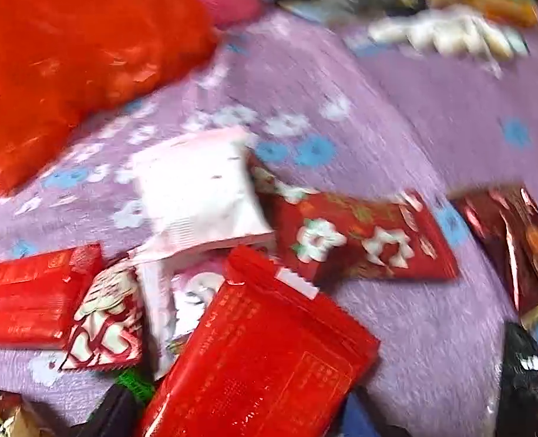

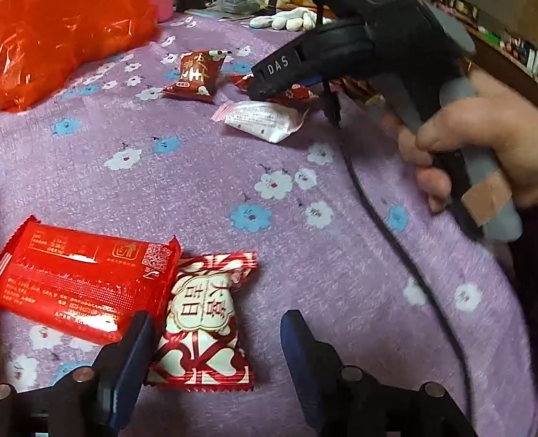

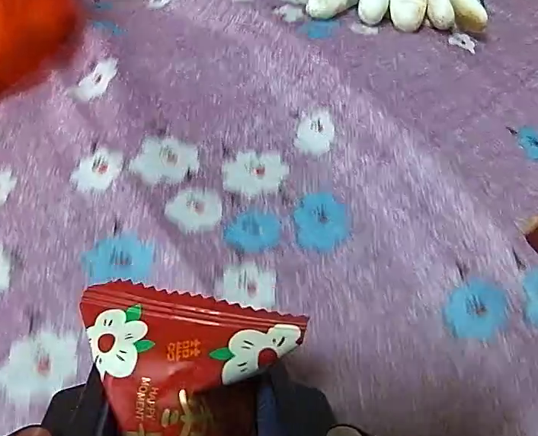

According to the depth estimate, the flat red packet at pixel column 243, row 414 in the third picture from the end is 10 centimetres from the camera.
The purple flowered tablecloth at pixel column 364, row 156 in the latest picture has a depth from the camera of 19 centimetres.
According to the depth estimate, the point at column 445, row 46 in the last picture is 27 centimetres from the camera.
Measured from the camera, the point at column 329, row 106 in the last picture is 20 centimetres away.
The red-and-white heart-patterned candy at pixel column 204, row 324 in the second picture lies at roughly 11 centimetres from the camera.
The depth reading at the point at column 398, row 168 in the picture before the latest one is 22 centimetres.
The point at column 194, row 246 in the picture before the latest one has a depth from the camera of 15 centimetres.
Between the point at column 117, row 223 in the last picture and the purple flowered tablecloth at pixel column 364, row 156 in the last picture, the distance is 10 centimetres.
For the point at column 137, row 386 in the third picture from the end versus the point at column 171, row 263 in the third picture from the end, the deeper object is the point at column 171, row 263 in the third picture from the end.
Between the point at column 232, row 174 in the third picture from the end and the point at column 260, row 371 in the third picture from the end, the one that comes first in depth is the point at column 260, row 371 in the third picture from the end.
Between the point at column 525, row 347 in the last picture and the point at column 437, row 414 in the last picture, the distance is 4 centimetres.
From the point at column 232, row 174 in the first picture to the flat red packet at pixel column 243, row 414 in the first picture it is 9 centimetres.
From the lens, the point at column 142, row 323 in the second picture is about 10 centimetres away.
